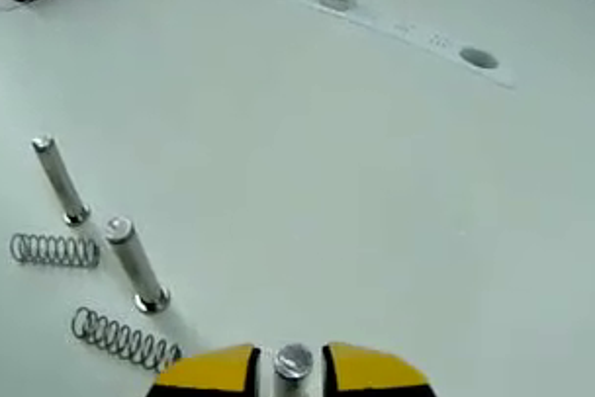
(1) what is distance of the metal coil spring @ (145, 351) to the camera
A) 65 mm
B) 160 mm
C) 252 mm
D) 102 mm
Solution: B
